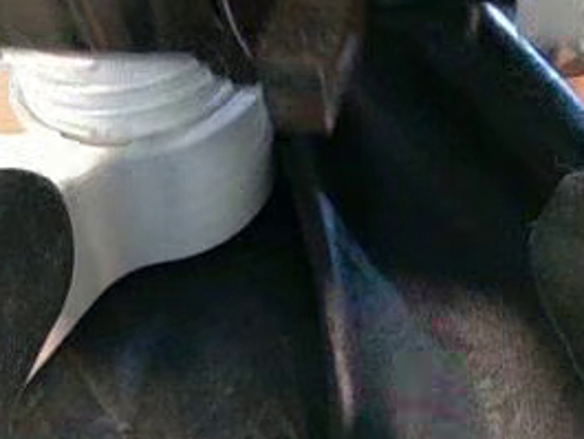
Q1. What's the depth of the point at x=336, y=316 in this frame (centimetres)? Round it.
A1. 13 cm.

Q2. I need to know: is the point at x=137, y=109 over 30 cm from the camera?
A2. No.

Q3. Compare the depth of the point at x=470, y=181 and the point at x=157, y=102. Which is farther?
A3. The point at x=470, y=181.

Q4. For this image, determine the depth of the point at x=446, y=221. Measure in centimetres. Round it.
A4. 15 cm.

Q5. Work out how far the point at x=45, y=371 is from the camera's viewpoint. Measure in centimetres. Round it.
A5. 14 cm.

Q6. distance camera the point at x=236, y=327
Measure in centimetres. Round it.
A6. 14 cm.

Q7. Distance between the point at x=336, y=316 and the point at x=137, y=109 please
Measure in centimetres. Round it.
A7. 4 cm.

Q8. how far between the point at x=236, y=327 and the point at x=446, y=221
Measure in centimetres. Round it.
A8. 4 cm.

